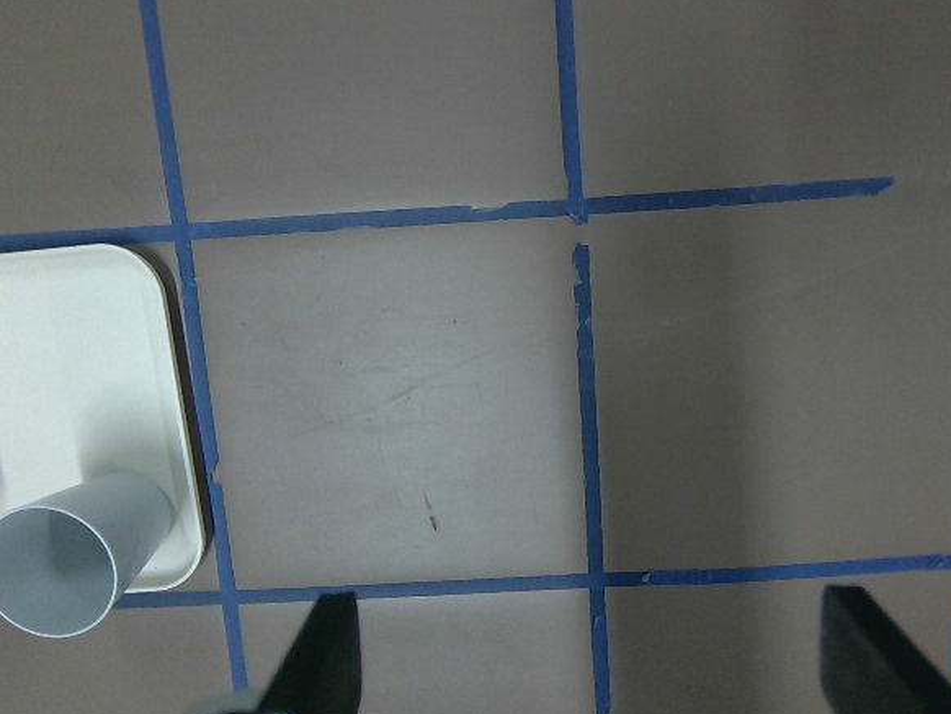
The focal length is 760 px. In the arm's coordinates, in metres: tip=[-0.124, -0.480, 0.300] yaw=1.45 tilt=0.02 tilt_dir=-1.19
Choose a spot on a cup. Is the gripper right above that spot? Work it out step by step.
Cup: at (77, 544)
Spot straight below the gripper: (560, 366)
Gap right in the picture ≈ -0.297 m
Gap up in the picture ≈ -0.100 m
Picture right, in the arm's axes = (cos(yaw), sin(yaw)) = (cos(1.45), sin(1.45)) = (0.121, 0.993)
Picture up, in the arm's axes = (-sin(yaw), cos(yaw)) = (-0.993, 0.121)
Move = gap right × picture right + gap up × picture up = -0.297 × (0.121, 0.993) + (-0.100) × (-0.993, 0.121) = (0.063, -0.307) m
Goal = tip + move = (-0.124, -0.480) + (0.063, -0.307) = (-0.061, -0.787) m
Distance to move = √(0.063² + (-0.307)²) = 0.313 m
Lined up (within 0.02 m)? 0.313 ≥ 0.02, so no
